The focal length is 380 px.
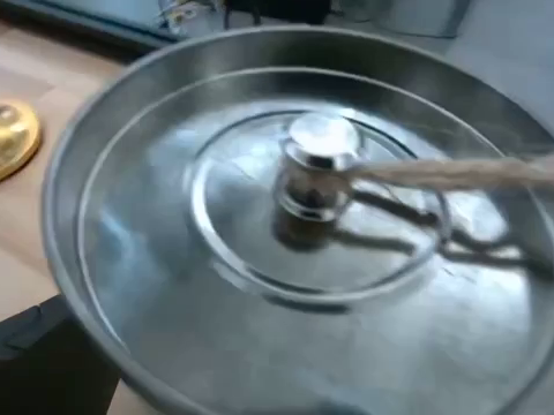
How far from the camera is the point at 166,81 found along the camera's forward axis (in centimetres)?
11.8

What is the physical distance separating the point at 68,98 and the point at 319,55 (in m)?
0.146

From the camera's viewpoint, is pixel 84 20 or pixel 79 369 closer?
pixel 79 369

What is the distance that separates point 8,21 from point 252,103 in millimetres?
234

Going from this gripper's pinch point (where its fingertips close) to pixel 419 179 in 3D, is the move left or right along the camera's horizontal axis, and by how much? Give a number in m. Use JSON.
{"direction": "right", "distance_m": 0.038}

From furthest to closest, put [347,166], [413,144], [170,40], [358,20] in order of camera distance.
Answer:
[358,20] → [170,40] → [413,144] → [347,166]

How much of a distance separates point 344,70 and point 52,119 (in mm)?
152

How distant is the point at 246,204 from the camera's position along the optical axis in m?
0.106

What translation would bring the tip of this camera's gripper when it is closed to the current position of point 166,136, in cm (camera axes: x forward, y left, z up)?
(0.6, 3.7, 4.1)

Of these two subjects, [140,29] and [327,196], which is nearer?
[327,196]

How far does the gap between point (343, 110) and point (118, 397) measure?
4.71 inches

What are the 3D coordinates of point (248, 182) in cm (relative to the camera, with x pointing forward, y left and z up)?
(11.1, 0.9, 0.7)

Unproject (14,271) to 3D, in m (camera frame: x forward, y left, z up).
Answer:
(0.131, 0.098, -0.024)

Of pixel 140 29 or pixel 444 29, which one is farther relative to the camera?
pixel 444 29

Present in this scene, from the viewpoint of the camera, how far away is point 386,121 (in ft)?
0.432

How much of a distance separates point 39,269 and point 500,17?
9.952 feet

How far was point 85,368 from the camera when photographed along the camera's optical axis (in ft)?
0.234

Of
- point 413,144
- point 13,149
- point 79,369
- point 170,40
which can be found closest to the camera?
point 79,369

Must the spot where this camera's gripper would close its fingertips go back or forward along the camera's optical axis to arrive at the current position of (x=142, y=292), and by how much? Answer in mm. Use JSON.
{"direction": "back", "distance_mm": 23}

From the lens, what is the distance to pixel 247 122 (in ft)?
0.413

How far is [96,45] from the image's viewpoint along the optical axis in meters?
0.231

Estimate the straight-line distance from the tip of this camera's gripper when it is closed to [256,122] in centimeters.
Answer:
5.1

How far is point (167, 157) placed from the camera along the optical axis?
0.366ft

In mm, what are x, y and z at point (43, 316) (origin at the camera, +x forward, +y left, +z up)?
(66, 44, -20)

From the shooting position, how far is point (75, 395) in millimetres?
68

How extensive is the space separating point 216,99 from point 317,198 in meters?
0.052

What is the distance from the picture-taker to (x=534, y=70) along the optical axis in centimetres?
205.3
